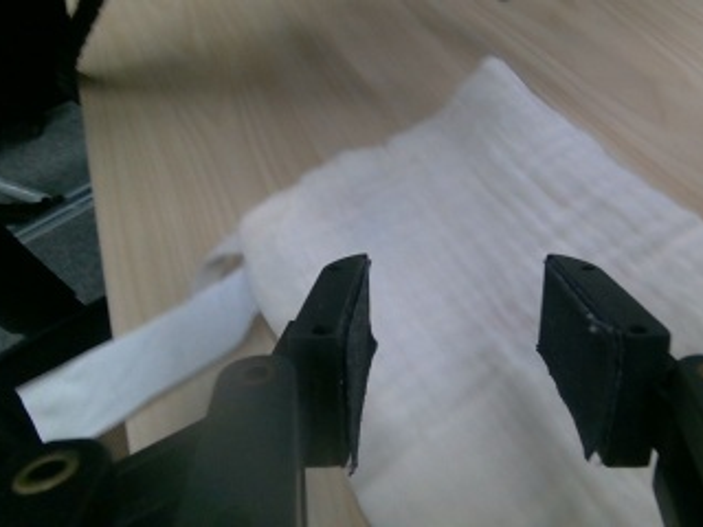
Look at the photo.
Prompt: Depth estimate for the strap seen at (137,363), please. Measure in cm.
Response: 18.2 cm

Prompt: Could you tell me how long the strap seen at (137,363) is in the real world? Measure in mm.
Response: 93 mm

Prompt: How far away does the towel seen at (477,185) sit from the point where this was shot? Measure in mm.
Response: 194 mm

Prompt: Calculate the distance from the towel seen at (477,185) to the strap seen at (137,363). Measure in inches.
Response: 5.9 in

